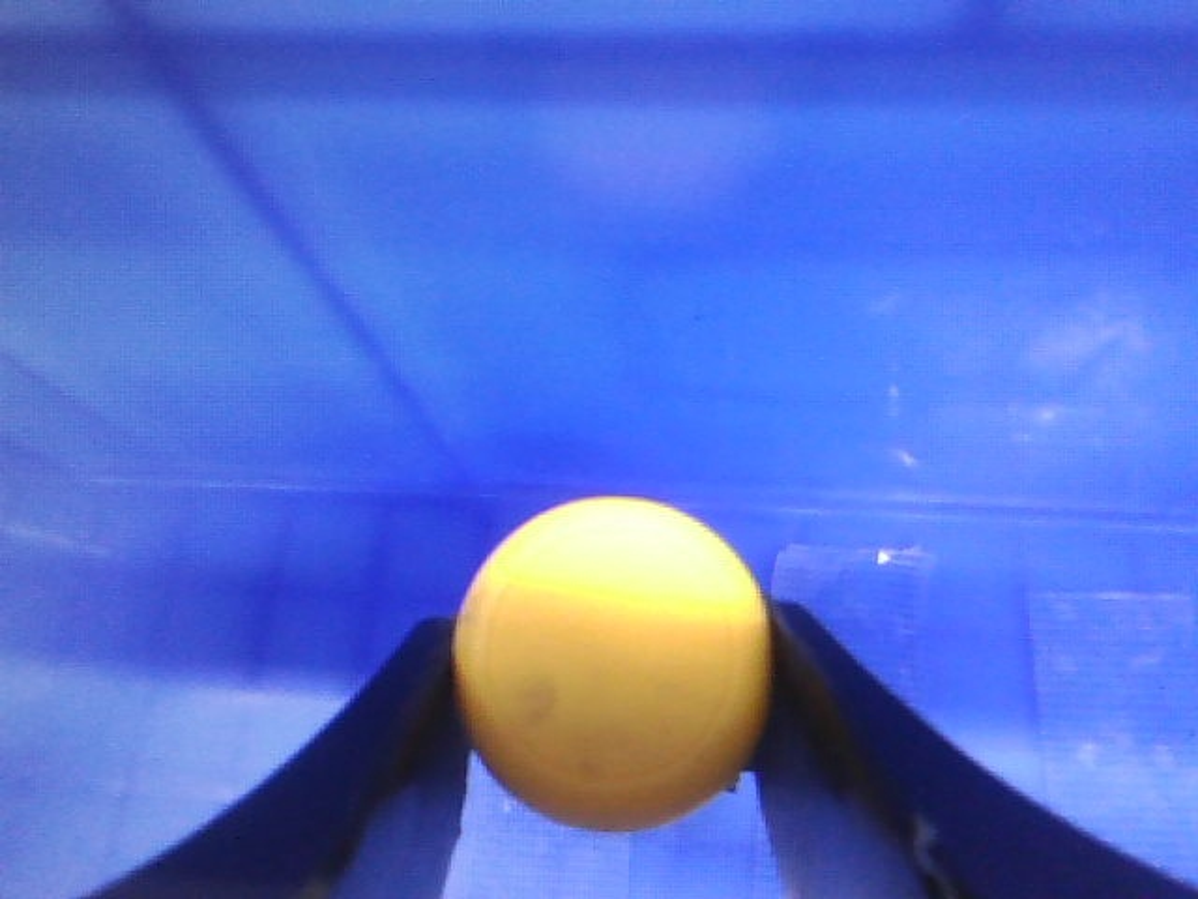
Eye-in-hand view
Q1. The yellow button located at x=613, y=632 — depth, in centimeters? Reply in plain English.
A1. From the viewpoint of this photo, the yellow button located at x=613, y=632 is 9.6 cm away.

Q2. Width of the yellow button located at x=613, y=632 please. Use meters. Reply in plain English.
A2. The real width of the yellow button located at x=613, y=632 is roughly 0.033 m.

